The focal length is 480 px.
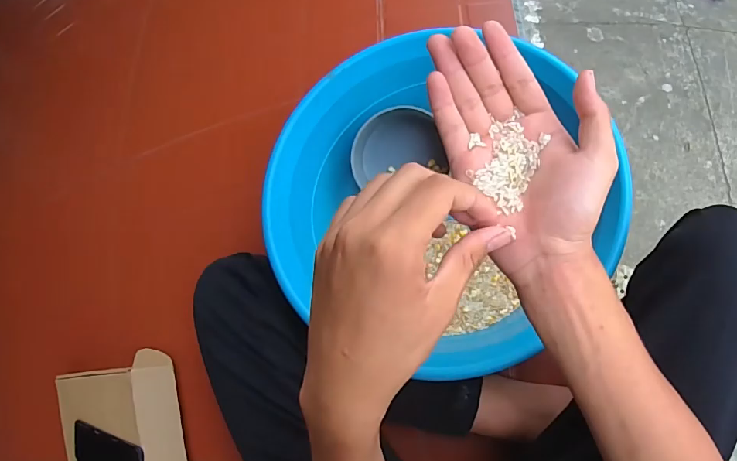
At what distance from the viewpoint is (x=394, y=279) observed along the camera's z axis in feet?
0.785

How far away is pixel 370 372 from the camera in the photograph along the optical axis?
252 mm

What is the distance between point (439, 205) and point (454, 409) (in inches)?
12.31

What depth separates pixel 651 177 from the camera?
810 mm

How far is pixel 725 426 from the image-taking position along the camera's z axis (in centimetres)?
27.1

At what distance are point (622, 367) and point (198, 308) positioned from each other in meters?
0.448

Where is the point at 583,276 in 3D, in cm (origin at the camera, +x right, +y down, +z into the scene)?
(13.4, 2.7, 27.6)

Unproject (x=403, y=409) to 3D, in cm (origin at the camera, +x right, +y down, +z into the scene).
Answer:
(3.6, 20.3, 51.7)

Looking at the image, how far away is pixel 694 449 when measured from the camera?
243 mm

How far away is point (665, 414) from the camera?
0.832 ft

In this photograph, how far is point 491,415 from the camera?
480 mm

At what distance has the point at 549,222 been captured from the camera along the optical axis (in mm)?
274

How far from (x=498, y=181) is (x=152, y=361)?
0.558 metres

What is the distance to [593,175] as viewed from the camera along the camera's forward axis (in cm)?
26.4

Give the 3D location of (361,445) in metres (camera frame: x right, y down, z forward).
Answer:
(-0.009, 0.126, 0.264)
